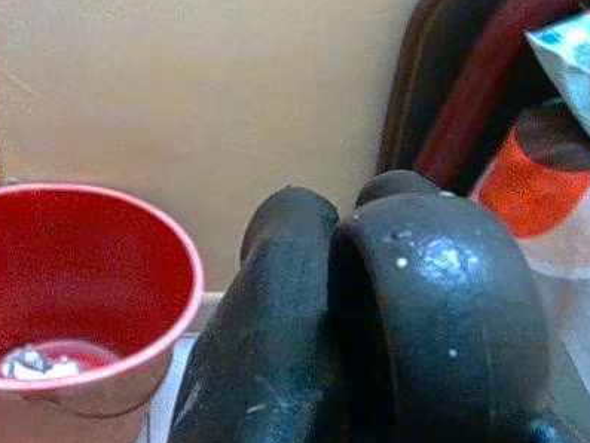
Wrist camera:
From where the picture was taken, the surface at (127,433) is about 27.7 in away.
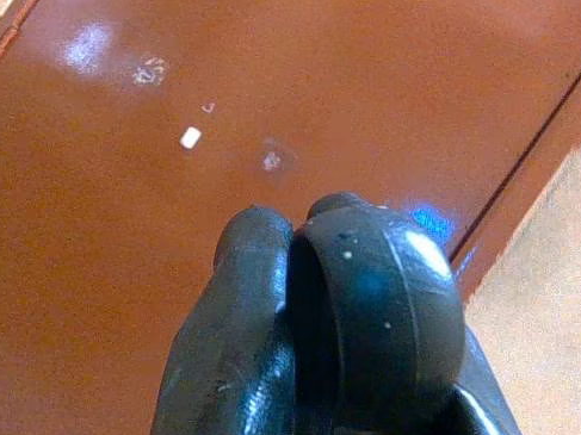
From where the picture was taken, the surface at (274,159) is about 25.5 in away.
